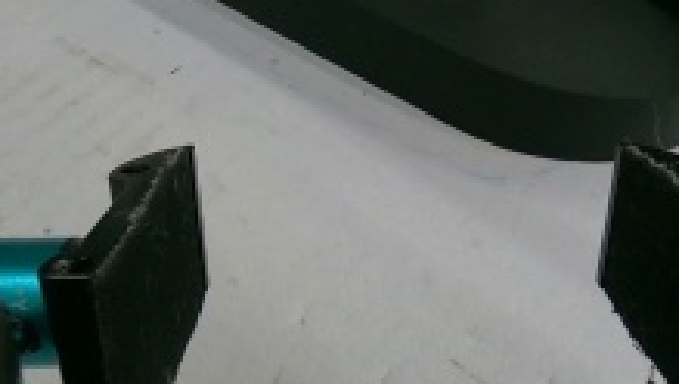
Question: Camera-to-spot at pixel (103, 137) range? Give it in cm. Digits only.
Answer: 23.0

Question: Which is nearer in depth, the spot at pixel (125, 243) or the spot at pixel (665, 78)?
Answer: spot at pixel (125, 243)

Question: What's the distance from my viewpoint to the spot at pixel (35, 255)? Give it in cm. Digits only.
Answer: 8.4

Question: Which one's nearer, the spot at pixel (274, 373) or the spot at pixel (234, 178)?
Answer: spot at pixel (274, 373)

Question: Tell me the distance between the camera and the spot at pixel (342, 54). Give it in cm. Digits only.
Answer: 25.7

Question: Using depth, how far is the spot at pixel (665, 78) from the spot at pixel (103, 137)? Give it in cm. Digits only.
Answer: 21.5

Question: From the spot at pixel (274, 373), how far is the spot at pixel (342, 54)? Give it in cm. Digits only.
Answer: 13.0

